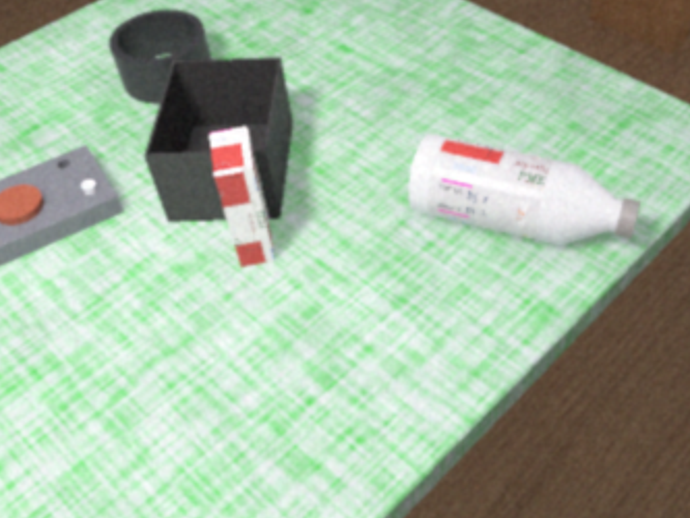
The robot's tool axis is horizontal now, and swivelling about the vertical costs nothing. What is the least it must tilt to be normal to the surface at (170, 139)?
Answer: 0°.
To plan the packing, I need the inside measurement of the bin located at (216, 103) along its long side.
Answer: 4.7 inches.
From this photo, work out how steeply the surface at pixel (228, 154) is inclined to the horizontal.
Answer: 0°.
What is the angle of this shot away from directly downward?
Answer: 42°.
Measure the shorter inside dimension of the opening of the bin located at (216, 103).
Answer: 3.6 inches.
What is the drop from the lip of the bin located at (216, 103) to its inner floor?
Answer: 2.9 inches.
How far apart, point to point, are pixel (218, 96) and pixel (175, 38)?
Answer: 5.5 inches.
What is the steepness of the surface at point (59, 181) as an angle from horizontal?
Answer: 0°.
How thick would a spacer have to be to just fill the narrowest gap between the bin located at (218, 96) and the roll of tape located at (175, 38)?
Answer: 1.7 inches.
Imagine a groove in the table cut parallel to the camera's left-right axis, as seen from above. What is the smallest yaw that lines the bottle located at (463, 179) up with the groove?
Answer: 23°.
